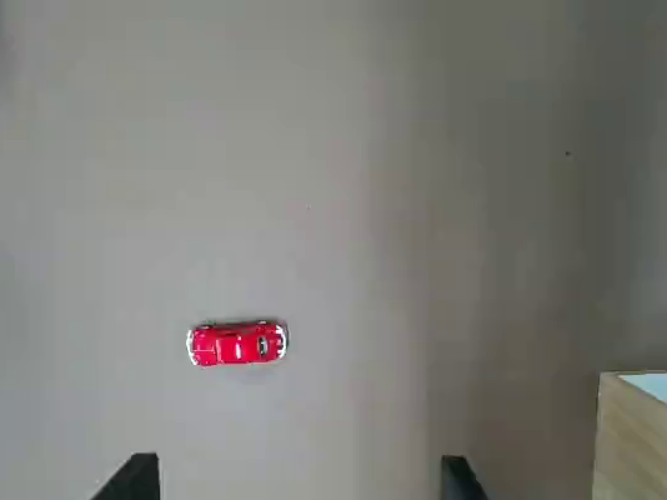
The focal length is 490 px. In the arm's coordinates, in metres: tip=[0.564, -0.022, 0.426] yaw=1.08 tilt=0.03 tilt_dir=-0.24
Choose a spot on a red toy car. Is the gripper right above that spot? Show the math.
Red toy car: at (235, 343)
Spot straight below the gripper: (324, 292)
Gap right in the image ≈ -0.101 m
Gap up in the image ≈ -0.053 m
Image right, in the arm's axes = (cos(yaw), sin(yaw)) = (cos(1.08), sin(1.08)) = (0.471, 0.882)
Image up, in the arm's axes = (-sin(yaw), cos(yaw)) = (-0.882, 0.471)
Move = gap right * image right + gap up * image up = -0.101 * (0.471, 0.882) + (-0.053) * (-0.882, 0.471) = (-0.001, -0.114) m
New position = tip + move = (0.564, -0.022) + (-0.001, -0.114) = (0.563, -0.136) m
Distance to move = sqrt((-0.001)^2 + (-0.114)^2) = 0.114 m
Lined up (within 0.02 m)? 0.114 >= 0.02, so no
